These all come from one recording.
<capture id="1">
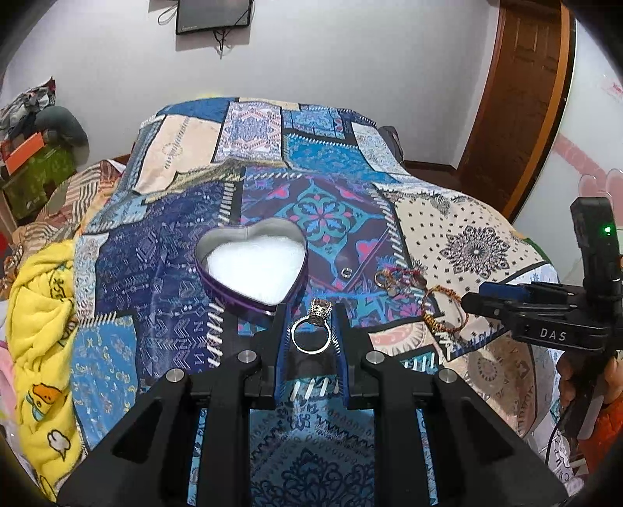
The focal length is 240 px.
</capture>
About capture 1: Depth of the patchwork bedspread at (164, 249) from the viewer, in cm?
21.0
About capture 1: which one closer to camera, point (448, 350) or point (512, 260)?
point (448, 350)
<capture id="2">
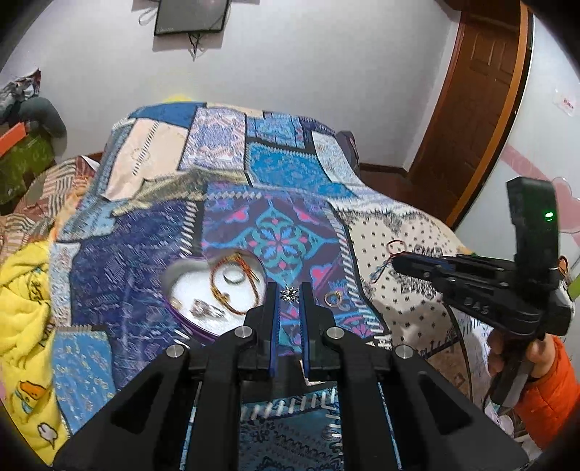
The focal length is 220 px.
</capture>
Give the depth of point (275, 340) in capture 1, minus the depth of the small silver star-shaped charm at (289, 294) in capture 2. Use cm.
-14.5
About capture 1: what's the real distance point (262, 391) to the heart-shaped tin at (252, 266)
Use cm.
13.6
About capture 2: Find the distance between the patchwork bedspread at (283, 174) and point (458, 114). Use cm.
187.4
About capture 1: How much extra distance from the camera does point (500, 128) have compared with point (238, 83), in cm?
19.5
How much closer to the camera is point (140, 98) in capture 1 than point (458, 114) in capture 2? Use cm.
40.7
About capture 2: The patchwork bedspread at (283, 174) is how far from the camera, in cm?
54.4
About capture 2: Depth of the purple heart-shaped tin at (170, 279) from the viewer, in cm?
18.3
